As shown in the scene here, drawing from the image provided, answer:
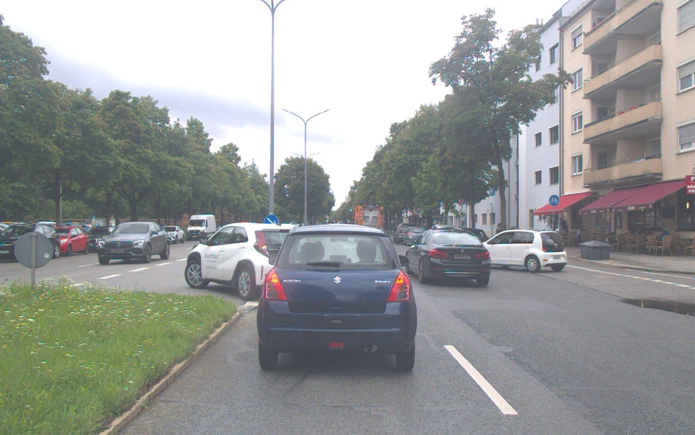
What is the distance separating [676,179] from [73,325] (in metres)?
30.7

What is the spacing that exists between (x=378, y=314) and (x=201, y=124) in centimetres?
7546

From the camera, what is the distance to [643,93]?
3818cm

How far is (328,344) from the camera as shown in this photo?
6.59m

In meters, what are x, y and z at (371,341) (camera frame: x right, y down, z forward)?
(0.25, 1.17, 6.66)

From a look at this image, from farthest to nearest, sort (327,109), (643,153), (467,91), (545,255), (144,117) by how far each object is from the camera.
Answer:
(327,109), (144,117), (643,153), (467,91), (545,255)

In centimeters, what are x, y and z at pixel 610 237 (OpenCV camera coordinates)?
(1405, 102, 3542)

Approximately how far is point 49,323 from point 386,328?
4133mm

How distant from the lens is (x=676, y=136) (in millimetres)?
32264

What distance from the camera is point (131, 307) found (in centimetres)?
914

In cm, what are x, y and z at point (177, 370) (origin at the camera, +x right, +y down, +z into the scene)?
(-168, 144, 662)

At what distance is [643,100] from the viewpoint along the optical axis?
125ft

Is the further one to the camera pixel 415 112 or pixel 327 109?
pixel 415 112

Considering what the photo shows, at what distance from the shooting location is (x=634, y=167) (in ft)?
117

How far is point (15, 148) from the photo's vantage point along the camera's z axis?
3197 centimetres

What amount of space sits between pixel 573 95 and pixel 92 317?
4280cm

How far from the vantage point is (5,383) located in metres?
5.12

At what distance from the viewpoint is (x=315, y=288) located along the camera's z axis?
6.73m

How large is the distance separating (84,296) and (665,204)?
30592 millimetres

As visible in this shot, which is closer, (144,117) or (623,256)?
(623,256)

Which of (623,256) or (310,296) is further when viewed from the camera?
(623,256)

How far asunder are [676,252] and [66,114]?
112 ft

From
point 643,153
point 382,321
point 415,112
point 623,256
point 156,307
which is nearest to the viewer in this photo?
point 382,321
